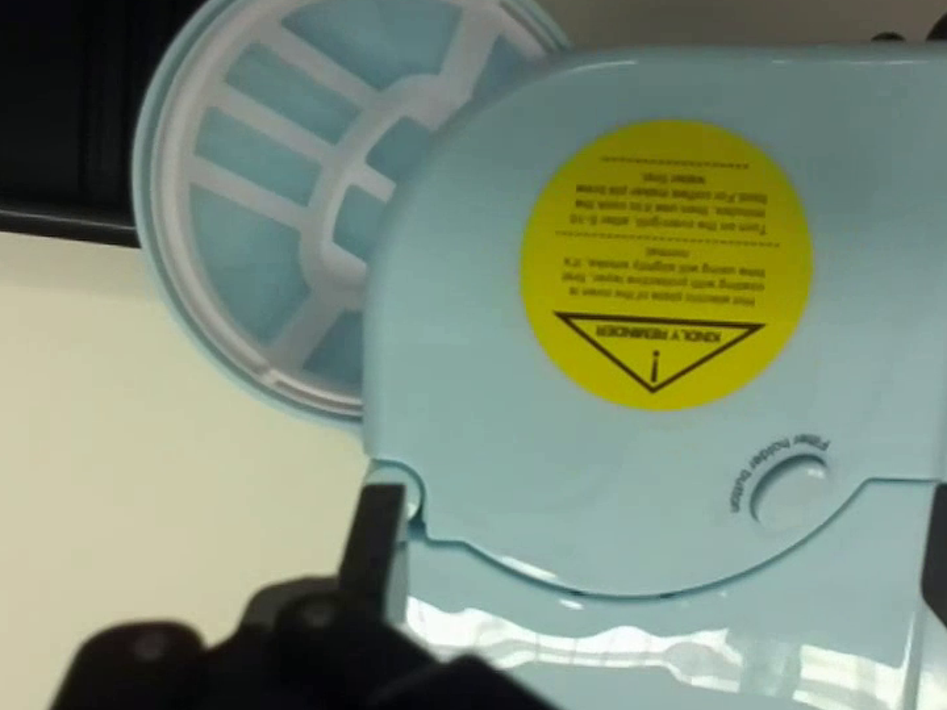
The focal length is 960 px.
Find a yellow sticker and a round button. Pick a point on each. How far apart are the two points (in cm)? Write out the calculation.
Yellow sticker: pixel (666, 237), depth ≈ 21.7 cm
Round button: pixel (789, 491), depth ≈ 22.6 cm
Difference in the image plane ≈ 6.6 cm
Depth difference = 22.6 − 21.7 = 0.9 cm
Distance = √(difference in the image plane² + depth difference²) = √(6.6² + 0.9²) = 6.7 cm
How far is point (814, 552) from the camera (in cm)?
23.2
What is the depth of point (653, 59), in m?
0.211
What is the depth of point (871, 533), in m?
0.231
